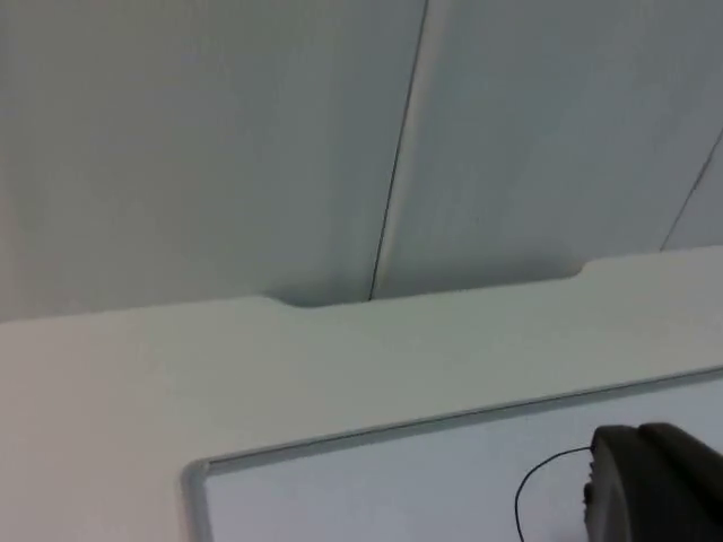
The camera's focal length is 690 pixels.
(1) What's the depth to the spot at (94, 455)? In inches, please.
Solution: 22.0in
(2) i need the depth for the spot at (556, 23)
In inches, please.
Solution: 24.3in
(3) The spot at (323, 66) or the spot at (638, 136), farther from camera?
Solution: the spot at (638, 136)
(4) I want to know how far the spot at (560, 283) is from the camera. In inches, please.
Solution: 32.8in
